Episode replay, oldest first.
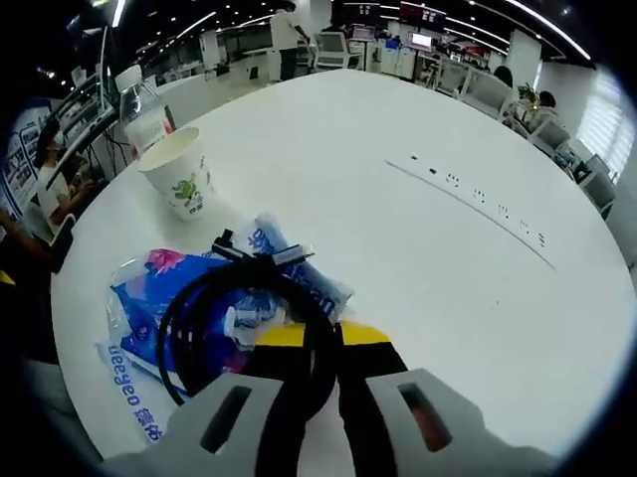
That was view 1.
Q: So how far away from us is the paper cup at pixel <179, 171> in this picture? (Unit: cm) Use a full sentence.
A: From the viewpoint of this photo, the paper cup at pixel <179, 171> is 13.9 cm away.
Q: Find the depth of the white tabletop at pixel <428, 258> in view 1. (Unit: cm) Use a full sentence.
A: The estimated depth of the white tabletop at pixel <428, 258> in view 1 from the camera is 16.5 cm.
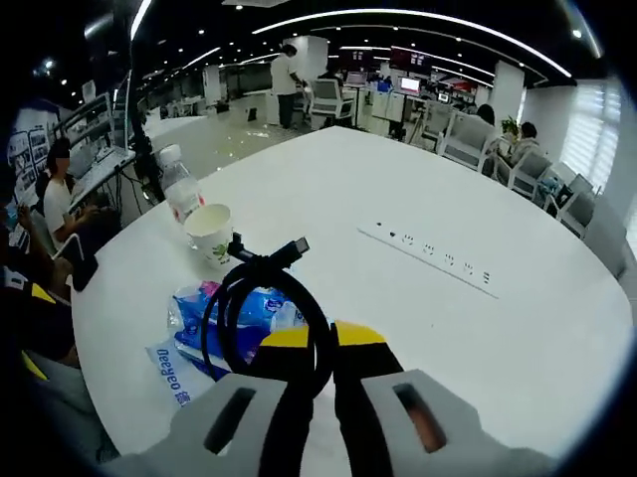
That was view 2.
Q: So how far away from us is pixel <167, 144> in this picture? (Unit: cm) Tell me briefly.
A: Looking through the camera, pixel <167, 144> is about 130.0 cm away.
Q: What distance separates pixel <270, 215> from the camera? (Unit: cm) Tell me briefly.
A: The image puts pixel <270, 215> at a depth of 39.4 cm.
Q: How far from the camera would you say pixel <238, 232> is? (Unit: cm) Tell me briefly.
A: In camera coordinates, pixel <238, 232> has a depth of 35.8 cm.
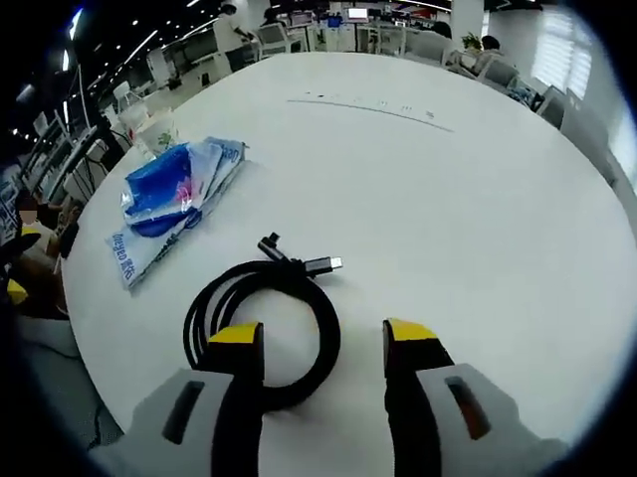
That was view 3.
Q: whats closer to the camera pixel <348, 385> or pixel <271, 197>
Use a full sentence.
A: From the camera's viewpoint, the closer of pixel <348, 385> and pixel <271, 197> is pixel <348, 385>.
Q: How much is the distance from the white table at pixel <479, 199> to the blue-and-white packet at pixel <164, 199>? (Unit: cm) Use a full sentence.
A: The distance from the white table at pixel <479, 199> to the blue-and-white packet at pixel <164, 199> is 34.5 cm.
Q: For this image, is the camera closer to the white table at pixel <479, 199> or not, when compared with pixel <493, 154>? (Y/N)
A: Y
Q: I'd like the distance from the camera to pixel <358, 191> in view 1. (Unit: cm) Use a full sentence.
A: The distance between the lens and pixel <358, 191> in view 1 is 21.4 cm.
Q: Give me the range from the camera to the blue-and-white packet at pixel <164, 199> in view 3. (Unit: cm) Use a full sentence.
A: The blue-and-white packet at pixel <164, 199> in view 3 sits 18.4 cm from the camera.
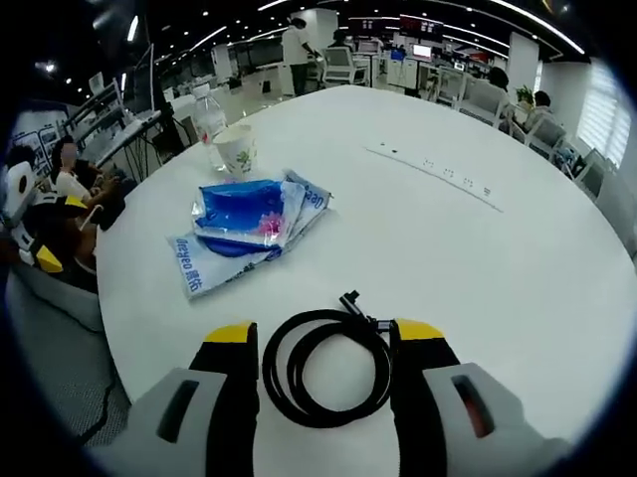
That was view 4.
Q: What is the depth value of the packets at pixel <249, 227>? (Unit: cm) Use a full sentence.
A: The distance from the camera to the packets at pixel <249, 227> is 23.7 cm.
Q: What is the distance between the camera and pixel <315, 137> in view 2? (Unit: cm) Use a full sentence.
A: Seen from the camera, pixel <315, 137> in view 2 lies at a depth of 76.6 cm.
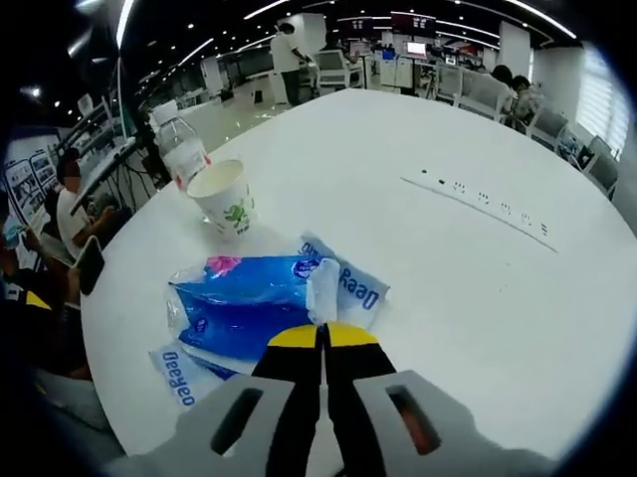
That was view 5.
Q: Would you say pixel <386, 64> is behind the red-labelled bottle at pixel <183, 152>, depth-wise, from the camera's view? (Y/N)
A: Y
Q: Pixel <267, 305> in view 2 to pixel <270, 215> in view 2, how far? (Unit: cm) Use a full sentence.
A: The segment joining pixel <267, 305> in view 2 and pixel <270, 215> in view 2 has a length of 22.0 cm.
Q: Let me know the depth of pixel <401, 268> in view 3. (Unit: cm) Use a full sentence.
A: Relative to the camera, pixel <401, 268> in view 3 sits at a depth of 14.9 cm.
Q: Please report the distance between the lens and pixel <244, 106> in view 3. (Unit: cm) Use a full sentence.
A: The camera sees pixel <244, 106> in view 3 at a depth of 34.7 cm.
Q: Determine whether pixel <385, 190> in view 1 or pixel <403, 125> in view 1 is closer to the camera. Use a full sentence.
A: From the camera's viewpoint, the closer of pixel <385, 190> in view 1 and pixel <403, 125> in view 1 is pixel <385, 190> in view 1.
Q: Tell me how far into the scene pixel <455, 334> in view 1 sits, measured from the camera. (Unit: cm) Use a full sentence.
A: The z-distance from the camera to pixel <455, 334> in view 1 is 12.4 cm.
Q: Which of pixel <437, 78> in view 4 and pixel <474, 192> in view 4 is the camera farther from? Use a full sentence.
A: In terms of distance to the camera, between pixel <437, 78> in view 4 and pixel <474, 192> in view 4 the larger belongs to pixel <437, 78> in view 4.
